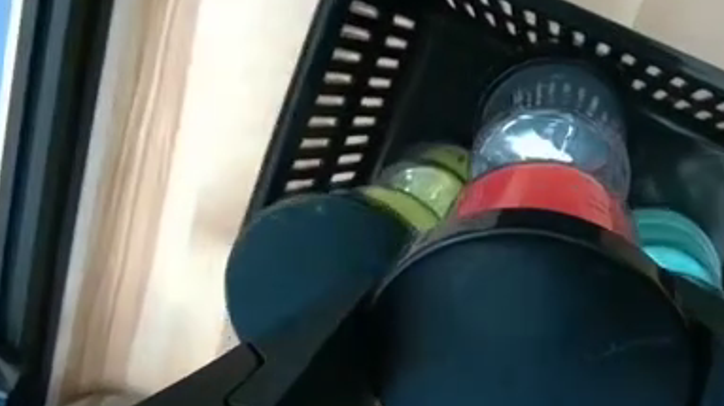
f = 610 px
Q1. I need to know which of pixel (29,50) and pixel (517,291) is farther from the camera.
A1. pixel (29,50)

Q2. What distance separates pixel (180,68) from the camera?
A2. approx. 239 millimeters

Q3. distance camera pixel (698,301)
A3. approx. 83 millimeters

